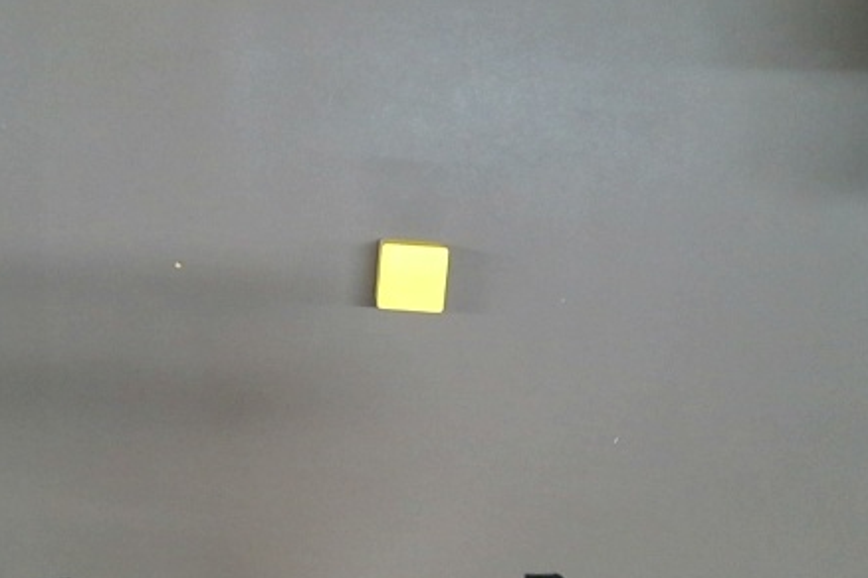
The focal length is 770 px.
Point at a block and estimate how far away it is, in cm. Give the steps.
Position in the image: (409, 276)
Edges: (409, 312), (414, 241)
Apparent span = √((414 − 409)² + (312 − 241)²) = 71 px
True span ≈ 5.3 cm
Depth = focal length × true span ÷ apparent span = 770 × 5.3 ÷ 71 = 57.5 cm
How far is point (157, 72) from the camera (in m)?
0.587
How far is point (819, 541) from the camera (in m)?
0.650
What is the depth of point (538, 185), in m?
0.598
